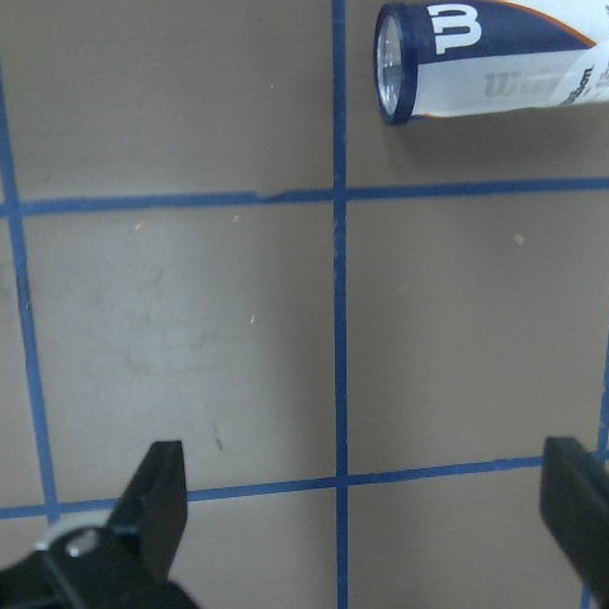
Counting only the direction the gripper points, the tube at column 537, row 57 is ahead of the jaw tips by 25.1 centimetres.
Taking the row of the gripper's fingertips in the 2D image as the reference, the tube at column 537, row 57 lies above it.
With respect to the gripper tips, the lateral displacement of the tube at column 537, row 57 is 12.0 centimetres to the right.
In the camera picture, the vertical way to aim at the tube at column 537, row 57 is up.
